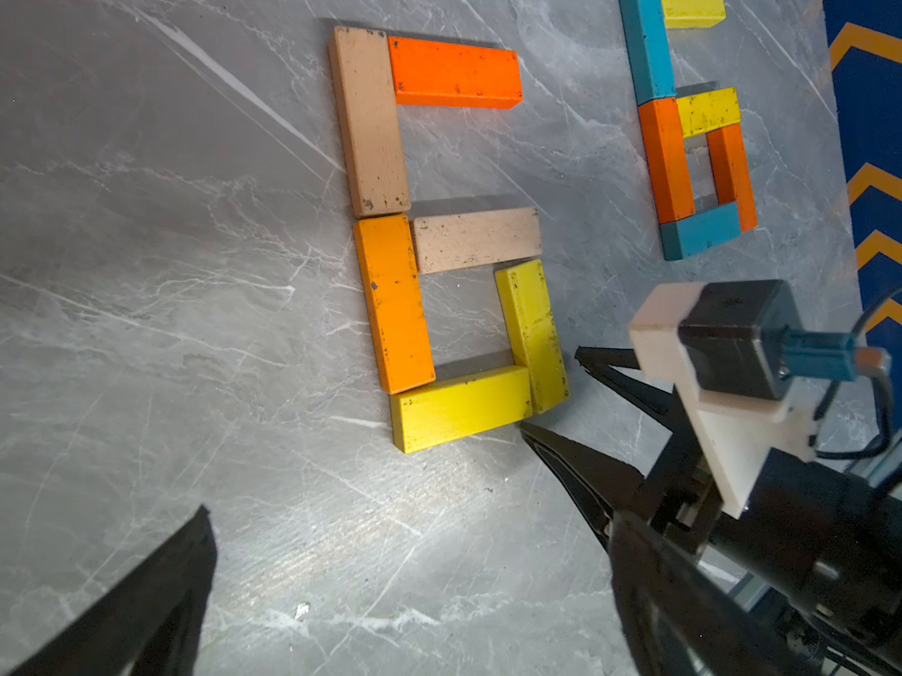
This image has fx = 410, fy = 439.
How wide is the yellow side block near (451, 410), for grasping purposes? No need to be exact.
0.03 m
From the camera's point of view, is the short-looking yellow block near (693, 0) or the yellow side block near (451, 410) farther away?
the short-looking yellow block
